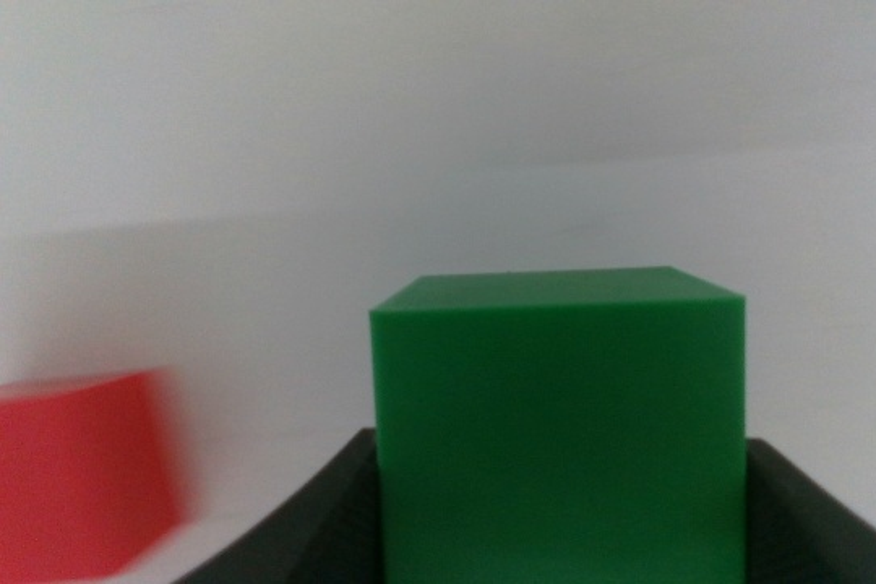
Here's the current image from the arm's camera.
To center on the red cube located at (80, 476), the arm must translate left.
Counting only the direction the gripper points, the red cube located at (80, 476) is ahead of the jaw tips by 62 millimetres.
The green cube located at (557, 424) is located 10 millimetres from the end effector's fingertips.
